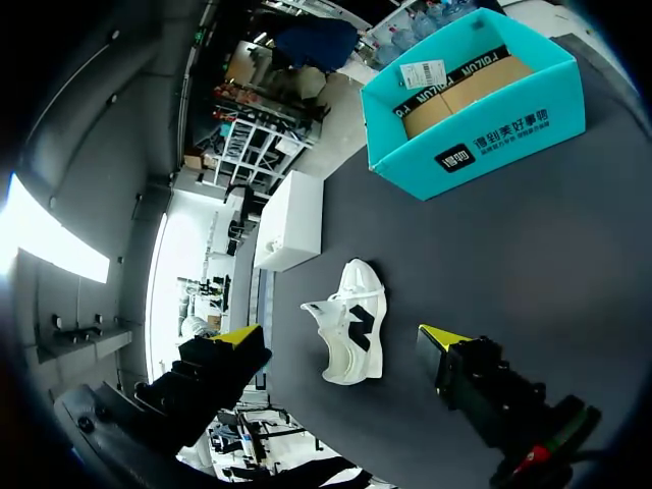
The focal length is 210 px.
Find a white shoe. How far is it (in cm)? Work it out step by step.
Position in the image: (349, 318)
Edge pixels: (319, 333), (385, 312)
Span in pixels = √((385 - 319)² + (333 - 312)²) = 69 px
Physical span ≈ 15.0 cm
Distance = focal length · physical span / span in pixels = 210 · 15.0 / 69 = 45.7 cm
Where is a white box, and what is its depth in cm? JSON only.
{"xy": [288, 241], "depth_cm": 66.4}
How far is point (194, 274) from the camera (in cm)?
354.2
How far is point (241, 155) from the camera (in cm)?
338.8
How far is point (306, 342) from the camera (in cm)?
70.5
